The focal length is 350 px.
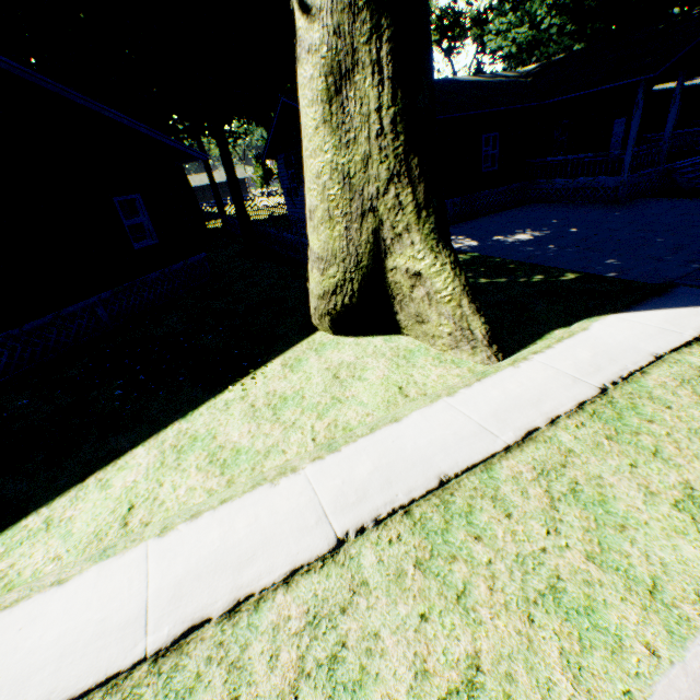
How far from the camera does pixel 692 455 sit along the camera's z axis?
3631mm

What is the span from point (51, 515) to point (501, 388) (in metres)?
6.22

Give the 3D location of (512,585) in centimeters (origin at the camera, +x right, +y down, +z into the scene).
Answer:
(132, 191, 284)

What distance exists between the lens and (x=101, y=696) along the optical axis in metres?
2.63

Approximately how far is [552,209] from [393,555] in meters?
18.0

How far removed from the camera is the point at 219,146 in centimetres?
1585

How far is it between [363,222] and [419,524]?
519 cm

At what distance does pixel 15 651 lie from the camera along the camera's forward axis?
118 inches

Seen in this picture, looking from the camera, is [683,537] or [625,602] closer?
[625,602]

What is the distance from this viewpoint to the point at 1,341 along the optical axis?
8414mm

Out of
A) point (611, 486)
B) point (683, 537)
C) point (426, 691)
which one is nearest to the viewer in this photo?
point (426, 691)

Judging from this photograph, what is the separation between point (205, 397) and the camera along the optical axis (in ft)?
20.9

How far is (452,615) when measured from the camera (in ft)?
8.95

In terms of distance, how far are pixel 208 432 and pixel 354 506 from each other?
9.37ft

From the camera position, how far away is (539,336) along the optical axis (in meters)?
6.43

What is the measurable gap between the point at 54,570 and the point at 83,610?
865 mm

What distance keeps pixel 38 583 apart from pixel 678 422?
710 centimetres

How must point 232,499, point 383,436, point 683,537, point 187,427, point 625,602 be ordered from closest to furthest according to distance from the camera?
1. point 625,602
2. point 683,537
3. point 232,499
4. point 383,436
5. point 187,427

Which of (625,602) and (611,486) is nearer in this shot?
(625,602)

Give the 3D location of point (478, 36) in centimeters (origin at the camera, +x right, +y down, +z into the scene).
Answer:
(1678, -4090, 4569)

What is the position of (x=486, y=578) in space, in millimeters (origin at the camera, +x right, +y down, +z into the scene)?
(1137, 1904, 2922)

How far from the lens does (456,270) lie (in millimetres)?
6113

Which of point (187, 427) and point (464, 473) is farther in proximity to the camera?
point (187, 427)
